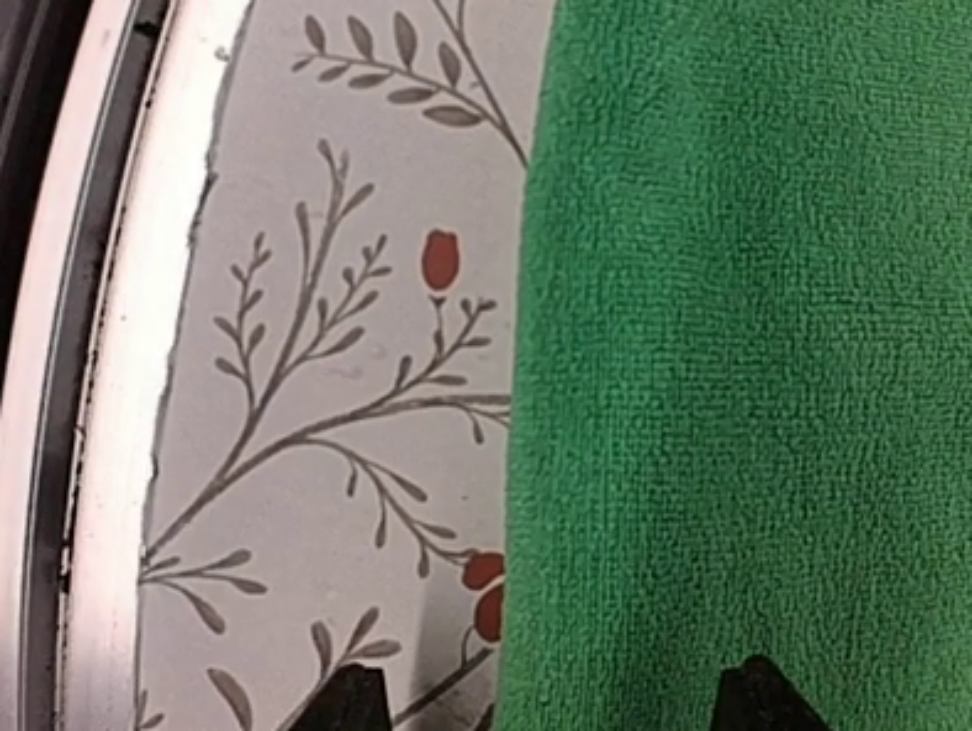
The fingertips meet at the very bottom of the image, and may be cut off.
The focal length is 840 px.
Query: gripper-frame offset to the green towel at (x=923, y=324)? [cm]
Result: right: 5.4 centimeters, up: 3.2 centimeters, forward: 3.6 centimeters
